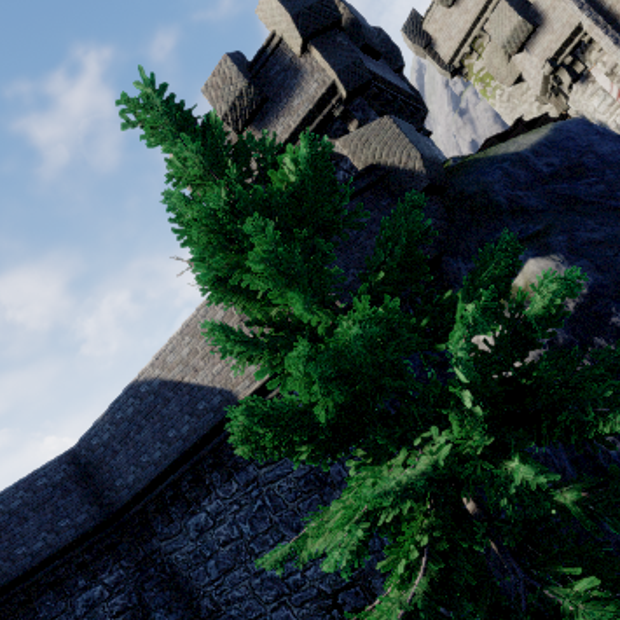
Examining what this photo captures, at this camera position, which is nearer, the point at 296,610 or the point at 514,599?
the point at 514,599

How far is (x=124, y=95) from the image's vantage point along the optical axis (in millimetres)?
8194

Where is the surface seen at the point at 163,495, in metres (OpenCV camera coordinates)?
(-4.40, 5.53, 15.82)

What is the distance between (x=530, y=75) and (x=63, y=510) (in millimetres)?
26779

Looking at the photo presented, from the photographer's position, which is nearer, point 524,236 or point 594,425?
point 594,425

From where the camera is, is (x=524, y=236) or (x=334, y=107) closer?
(x=524, y=236)

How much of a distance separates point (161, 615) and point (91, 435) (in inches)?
228

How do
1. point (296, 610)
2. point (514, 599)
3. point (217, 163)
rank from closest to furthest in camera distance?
point (514, 599)
point (217, 163)
point (296, 610)

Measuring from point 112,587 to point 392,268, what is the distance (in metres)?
14.6

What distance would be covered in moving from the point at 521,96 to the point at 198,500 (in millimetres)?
27055

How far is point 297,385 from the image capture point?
215 inches

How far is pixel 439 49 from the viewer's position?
111ft

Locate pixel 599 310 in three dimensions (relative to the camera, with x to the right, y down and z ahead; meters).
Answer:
(4.73, 0.06, 9.86)

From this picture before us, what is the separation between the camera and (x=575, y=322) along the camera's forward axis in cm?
989

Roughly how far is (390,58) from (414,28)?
15.7 m

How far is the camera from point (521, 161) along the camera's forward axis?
13.7 metres

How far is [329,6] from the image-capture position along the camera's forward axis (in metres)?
16.1

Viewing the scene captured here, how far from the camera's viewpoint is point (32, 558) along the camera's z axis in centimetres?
1565

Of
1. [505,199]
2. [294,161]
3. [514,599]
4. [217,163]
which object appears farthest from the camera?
[505,199]

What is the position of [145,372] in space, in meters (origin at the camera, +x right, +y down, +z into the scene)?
(-4.56, 1.75, 14.92)

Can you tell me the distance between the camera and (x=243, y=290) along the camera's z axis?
765 centimetres

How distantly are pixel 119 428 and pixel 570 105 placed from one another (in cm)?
2433

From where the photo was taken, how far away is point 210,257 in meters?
6.96
